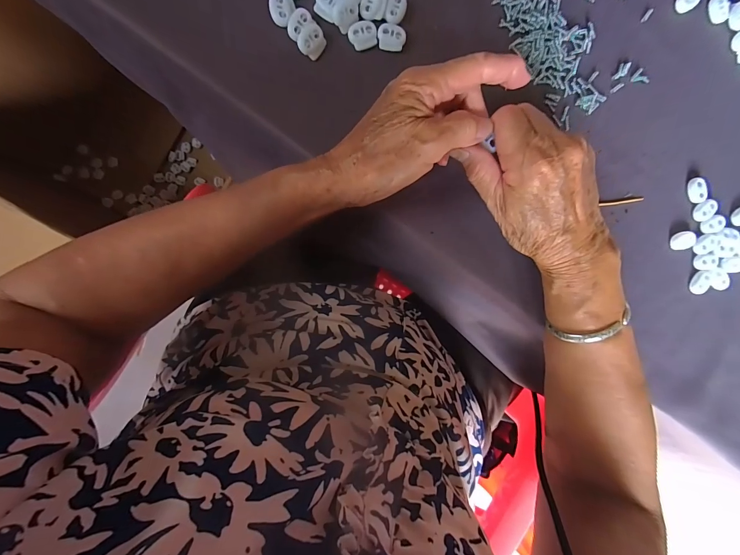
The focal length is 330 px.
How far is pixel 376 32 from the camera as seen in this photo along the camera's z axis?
0.848 feet

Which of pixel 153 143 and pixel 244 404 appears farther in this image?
pixel 153 143

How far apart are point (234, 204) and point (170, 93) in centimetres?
17.1

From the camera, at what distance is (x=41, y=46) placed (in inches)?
21.99

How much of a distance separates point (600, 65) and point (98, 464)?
1.459 feet

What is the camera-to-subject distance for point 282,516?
14.3 cm

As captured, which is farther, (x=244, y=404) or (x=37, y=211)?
(x=37, y=211)

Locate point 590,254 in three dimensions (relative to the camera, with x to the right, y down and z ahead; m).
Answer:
(0.157, -0.016, 0.238)

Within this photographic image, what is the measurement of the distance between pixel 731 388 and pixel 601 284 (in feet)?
0.740

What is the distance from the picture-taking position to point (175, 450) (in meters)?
0.168

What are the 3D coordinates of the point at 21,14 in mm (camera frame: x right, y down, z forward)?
(-539, -406, 515)

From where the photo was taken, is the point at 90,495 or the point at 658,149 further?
the point at 658,149

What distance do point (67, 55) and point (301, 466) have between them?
2.699 ft

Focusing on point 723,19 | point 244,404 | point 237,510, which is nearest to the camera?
point 237,510

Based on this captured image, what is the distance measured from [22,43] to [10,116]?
12.3 cm

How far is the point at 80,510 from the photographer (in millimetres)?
141

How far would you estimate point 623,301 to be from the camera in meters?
0.251

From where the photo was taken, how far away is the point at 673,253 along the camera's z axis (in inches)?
12.11

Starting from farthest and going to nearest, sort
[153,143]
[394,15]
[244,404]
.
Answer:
[153,143] → [394,15] → [244,404]

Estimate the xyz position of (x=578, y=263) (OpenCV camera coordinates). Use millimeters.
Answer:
(150, -10, 240)

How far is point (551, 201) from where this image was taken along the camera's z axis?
0.728ft

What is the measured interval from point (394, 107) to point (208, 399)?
0.206 meters

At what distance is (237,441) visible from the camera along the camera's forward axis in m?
0.174
